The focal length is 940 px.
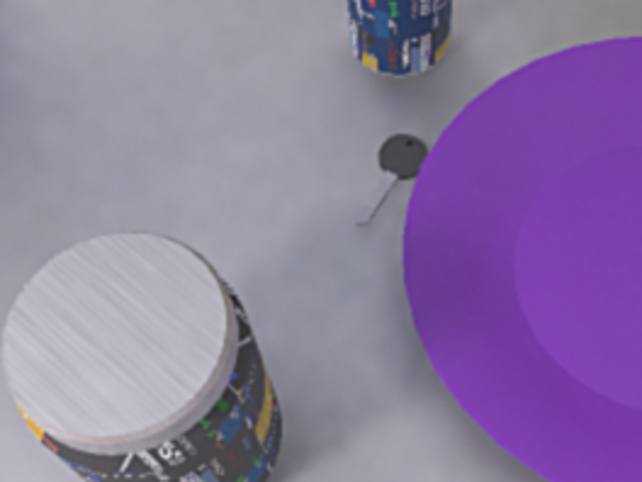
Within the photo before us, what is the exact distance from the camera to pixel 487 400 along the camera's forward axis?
1.272 feet

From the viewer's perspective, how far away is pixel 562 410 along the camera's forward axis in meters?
0.393

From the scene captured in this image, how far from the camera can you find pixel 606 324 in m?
0.417

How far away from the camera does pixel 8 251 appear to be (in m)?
0.467

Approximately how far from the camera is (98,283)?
32.2 cm

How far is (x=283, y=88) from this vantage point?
50.3 cm

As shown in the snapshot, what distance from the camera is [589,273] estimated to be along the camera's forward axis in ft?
1.411

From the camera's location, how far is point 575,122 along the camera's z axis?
1.527 ft

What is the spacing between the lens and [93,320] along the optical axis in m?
0.315
